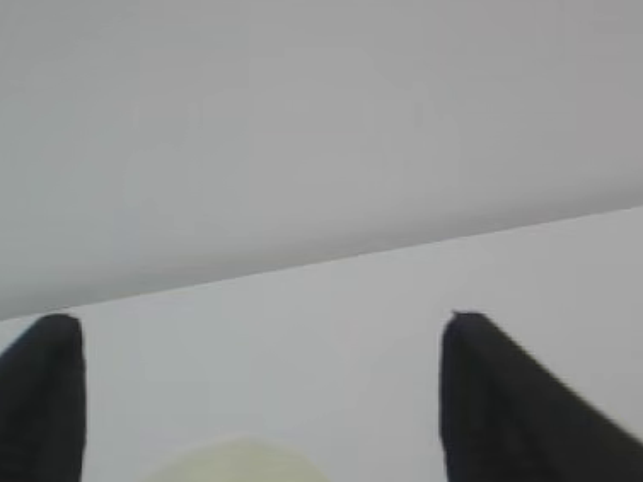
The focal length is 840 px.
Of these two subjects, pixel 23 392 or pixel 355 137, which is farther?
pixel 355 137

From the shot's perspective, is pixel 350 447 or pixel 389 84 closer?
pixel 350 447

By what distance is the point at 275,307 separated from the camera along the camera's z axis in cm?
48.6

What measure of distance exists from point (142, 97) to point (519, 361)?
0.391m

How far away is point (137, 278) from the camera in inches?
20.86

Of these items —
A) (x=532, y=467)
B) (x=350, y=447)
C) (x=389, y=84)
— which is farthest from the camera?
(x=389, y=84)

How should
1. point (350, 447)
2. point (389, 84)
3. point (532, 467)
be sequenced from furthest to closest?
point (389, 84), point (350, 447), point (532, 467)

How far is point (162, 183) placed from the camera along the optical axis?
1.627 ft

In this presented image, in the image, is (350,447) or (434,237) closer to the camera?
(350,447)

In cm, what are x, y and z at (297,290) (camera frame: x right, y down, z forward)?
(-1.4, 2.9, 49.9)

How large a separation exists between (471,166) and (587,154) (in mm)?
79

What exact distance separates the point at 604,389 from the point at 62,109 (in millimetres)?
312

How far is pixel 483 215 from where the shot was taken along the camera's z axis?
0.571m

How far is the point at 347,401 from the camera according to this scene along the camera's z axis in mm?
417

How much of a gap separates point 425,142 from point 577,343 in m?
0.152

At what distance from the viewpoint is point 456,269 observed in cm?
51.0

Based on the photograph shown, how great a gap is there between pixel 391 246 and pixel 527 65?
14.5cm

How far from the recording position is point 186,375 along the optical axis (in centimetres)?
43.9

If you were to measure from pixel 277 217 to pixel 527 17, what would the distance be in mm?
192

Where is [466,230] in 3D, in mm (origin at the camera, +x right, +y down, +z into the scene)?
(96, -8, 574)

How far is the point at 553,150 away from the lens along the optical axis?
555 millimetres

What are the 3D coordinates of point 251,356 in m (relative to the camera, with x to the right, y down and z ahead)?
(-0.037, 0.061, 0.448)

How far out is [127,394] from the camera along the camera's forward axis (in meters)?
0.428
